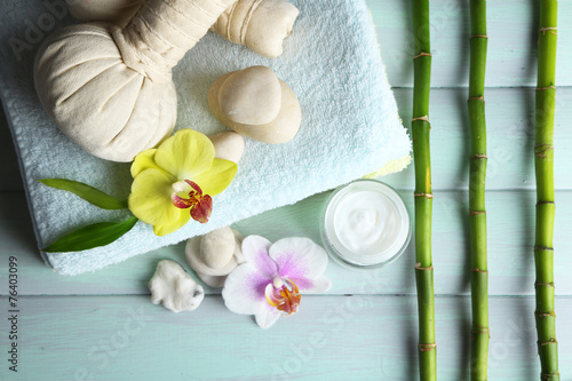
Question: Distance of the green leaf at 92,236 from camera < 0.7 m? Return a boolean.
Answer: True

Question: Let me know the depth of the yellow orchid flower at 177,181.
Answer: Approx. 0.504 m.

Question: Report the depth value at the white spa stone at 265,108.
Answer: Approx. 0.492 m.

Question: Please tell me the depth of the orchid petal at 153,199 as seen from the camera.
Answer: Approx. 0.507 m.

